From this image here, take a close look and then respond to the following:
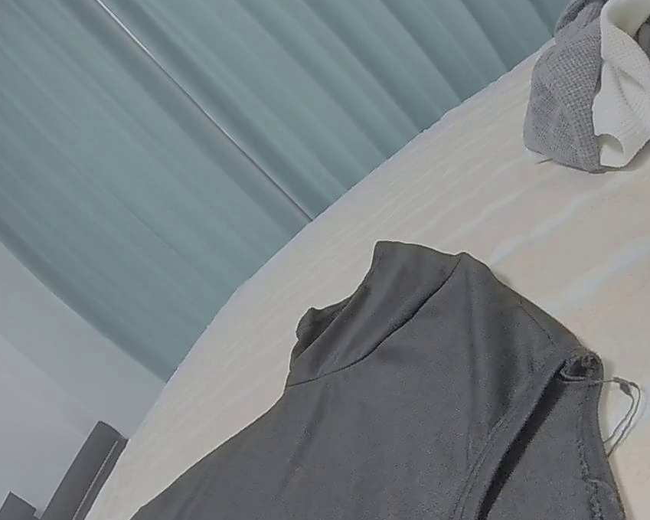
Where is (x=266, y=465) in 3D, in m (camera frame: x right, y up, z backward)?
(-0.047, -0.139, -0.259)

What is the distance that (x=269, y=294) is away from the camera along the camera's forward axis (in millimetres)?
847

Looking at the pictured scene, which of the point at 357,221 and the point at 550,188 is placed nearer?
the point at 550,188

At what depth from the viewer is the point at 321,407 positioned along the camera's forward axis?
0.266 m

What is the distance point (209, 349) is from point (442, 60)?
4.182 feet

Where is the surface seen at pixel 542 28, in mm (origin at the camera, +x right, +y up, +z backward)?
(726, 911, -1287)

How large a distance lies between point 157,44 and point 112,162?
0.644 m

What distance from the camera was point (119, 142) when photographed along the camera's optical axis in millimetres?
1983

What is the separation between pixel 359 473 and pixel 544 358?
10.4 centimetres

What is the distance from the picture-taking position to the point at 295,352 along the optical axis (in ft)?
1.170

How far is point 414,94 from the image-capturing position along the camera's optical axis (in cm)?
152.1

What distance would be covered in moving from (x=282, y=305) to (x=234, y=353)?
0.125 m

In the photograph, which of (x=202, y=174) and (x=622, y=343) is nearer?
(x=622, y=343)

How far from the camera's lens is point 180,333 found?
2468mm

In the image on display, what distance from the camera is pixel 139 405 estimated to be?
2538mm

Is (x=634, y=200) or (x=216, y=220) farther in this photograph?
(x=216, y=220)

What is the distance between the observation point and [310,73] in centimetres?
159.3

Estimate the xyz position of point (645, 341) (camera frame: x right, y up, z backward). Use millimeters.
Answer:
(114, -24, -111)

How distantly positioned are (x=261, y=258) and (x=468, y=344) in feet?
6.130

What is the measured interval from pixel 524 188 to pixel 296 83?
1.498m

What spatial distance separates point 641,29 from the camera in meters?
0.196

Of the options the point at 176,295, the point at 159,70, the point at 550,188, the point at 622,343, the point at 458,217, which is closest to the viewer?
the point at 622,343

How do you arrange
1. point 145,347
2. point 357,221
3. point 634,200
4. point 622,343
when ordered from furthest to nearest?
point 145,347
point 357,221
point 634,200
point 622,343
